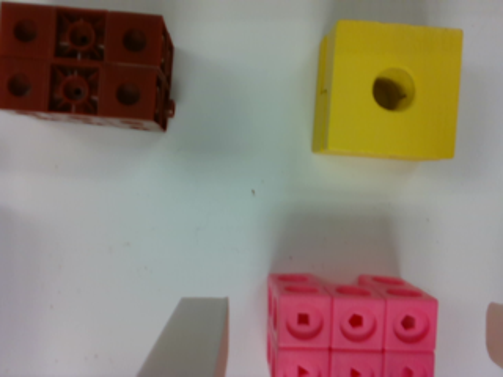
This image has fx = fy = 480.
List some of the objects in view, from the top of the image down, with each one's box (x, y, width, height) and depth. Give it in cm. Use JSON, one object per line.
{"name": "brown plastic block", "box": [0, 2, 55, 56], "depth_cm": 17.3}
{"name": "brown plastic block", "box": [55, 8, 53, 53], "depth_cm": 17.4}
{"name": "brown plastic block", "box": [105, 13, 68, 64], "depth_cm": 17.5}
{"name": "yellow cube", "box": [313, 20, 149, 140], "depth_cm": 20.8}
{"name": "brown plastic block", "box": [0, 58, 49, 55], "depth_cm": 17.4}
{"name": "brown plastic block", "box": [49, 63, 52, 52], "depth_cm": 17.5}
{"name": "brown plastic block", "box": [97, 64, 73, 66], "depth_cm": 17.5}
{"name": "pink plastic block", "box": [269, 275, 63, 74], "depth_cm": 17.7}
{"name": "pink plastic block", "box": [358, 275, 55, 12], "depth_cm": 20.6}
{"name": "pink plastic block", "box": [368, 281, 71, 71], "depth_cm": 18.1}
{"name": "pink plastic block", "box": [327, 286, 58, 64], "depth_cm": 17.8}
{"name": "pink plastic block", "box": [269, 344, 61, 33], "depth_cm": 17.6}

